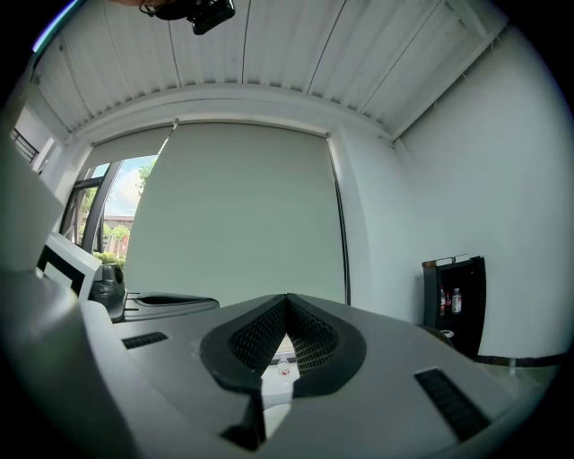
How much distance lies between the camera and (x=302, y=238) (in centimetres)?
103.3

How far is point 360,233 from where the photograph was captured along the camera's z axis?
3.102ft

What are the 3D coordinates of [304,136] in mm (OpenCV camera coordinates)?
(202, -1028, 1353)

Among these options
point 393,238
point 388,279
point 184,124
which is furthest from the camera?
point 184,124

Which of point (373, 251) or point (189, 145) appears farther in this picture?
point (189, 145)

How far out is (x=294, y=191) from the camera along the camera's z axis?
1.12m

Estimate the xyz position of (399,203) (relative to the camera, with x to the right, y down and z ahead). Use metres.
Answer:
(1.121, -0.246, 1.105)

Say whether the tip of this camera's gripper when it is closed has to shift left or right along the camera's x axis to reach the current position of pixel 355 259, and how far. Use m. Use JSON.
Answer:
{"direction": "right", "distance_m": 0.538}

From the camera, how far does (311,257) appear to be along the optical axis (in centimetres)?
100.6

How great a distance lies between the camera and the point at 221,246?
0.88 metres

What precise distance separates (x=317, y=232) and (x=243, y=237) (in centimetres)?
56.8

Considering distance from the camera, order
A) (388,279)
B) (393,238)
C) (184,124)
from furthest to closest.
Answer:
(184,124) > (393,238) > (388,279)

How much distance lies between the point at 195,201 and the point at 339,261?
123.3 centimetres

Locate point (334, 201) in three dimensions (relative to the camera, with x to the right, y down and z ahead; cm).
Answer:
(43.7, -24.5, 119.6)

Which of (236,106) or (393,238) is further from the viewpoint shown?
(236,106)

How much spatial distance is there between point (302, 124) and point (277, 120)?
28.3 centimetres

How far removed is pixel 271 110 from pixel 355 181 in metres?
1.14

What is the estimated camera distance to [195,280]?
0.78m

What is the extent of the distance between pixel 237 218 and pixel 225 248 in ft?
0.77

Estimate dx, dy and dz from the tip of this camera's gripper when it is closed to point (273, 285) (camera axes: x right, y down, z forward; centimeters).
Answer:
(-8.0, 34.7, 78.7)

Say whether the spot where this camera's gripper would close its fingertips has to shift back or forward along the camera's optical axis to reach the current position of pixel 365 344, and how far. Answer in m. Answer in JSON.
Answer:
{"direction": "back", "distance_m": 0.062}

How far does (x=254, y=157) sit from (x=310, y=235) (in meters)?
0.85

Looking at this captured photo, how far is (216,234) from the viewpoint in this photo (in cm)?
89.6

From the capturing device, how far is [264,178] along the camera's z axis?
1092mm

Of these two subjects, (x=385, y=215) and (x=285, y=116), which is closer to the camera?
(x=385, y=215)

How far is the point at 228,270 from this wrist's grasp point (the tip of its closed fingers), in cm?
87.3

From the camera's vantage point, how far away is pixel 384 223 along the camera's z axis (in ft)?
3.15
